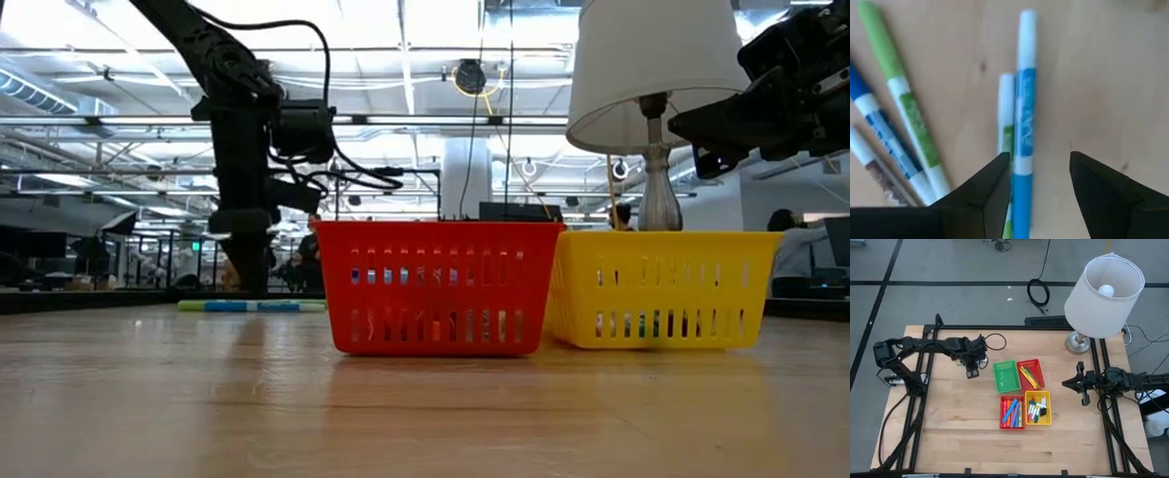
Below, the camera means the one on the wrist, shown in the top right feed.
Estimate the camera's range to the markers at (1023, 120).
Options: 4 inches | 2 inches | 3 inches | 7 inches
4 inches
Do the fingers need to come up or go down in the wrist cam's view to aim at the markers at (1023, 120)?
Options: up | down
up
